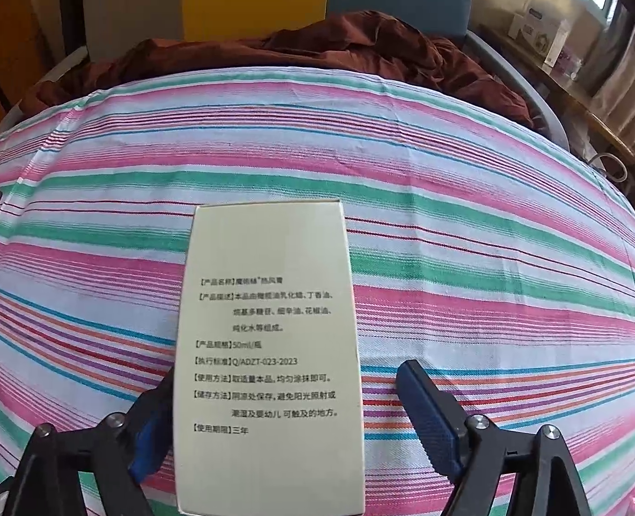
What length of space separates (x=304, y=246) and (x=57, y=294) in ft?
0.490

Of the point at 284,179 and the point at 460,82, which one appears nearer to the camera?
the point at 284,179

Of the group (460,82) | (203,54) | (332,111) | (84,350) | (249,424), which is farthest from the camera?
(460,82)

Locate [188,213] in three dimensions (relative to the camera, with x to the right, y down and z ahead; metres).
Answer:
(-0.071, -0.026, 0.145)

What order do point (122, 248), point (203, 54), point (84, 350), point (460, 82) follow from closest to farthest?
point (84, 350), point (122, 248), point (203, 54), point (460, 82)

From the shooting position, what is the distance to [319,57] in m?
0.258

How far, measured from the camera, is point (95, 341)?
0.346ft

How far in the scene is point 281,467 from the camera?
61 mm

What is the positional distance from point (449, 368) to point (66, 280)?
0.707ft

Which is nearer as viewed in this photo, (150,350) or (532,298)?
(150,350)

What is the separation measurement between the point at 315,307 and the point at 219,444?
50mm

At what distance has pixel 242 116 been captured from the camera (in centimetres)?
18.9

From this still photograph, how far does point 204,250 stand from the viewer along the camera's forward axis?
0.090 m

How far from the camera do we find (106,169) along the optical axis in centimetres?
15.8

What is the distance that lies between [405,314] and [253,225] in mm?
83

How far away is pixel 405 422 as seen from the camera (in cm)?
10.6

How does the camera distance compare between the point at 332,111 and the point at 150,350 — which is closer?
the point at 150,350

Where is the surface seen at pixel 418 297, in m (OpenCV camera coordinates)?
(0.051, 0.019, 0.135)

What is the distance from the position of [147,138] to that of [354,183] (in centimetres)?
15.7

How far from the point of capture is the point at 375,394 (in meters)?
0.112

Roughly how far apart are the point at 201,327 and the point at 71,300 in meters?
0.107

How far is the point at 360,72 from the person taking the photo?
275mm

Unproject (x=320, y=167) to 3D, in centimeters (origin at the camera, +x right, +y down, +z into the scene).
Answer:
(0.2, -5.6, 16.9)
